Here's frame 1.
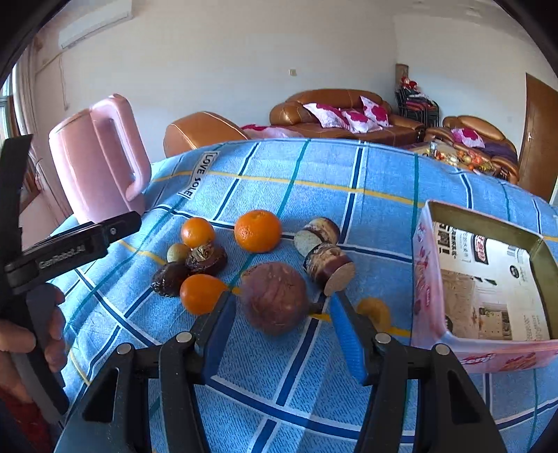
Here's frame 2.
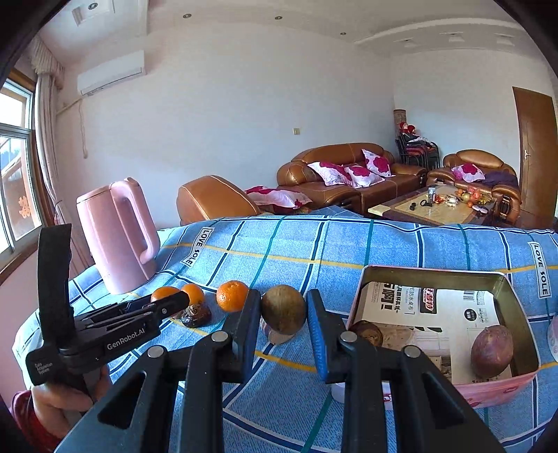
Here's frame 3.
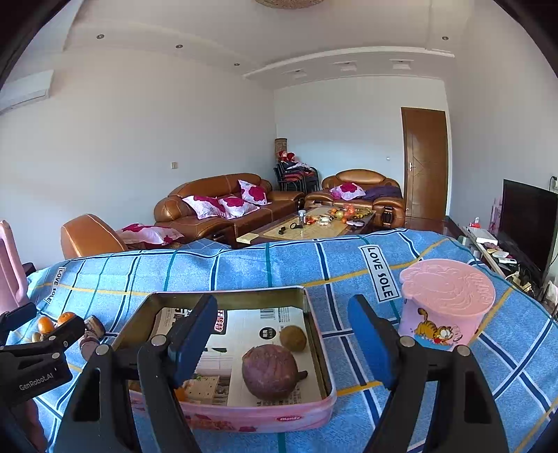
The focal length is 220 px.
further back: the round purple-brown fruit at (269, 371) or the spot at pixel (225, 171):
the spot at pixel (225, 171)
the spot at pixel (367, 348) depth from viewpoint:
82 mm
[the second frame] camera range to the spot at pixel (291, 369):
179 mm
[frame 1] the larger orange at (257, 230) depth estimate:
194 mm
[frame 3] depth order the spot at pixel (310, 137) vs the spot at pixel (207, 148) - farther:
the spot at pixel (310, 137)
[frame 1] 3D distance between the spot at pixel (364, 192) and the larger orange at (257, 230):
135 mm
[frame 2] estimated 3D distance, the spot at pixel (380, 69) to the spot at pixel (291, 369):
4753 mm
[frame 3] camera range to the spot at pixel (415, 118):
2877 mm
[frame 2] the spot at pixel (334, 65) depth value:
2423 mm
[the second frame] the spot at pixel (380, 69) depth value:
2836 mm
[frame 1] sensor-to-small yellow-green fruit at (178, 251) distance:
197 mm
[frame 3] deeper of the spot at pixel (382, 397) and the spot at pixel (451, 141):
the spot at pixel (451, 141)
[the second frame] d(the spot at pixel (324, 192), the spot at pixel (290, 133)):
1086 mm
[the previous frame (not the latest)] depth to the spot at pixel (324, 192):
1931 mm
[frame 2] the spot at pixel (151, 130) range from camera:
1688 mm
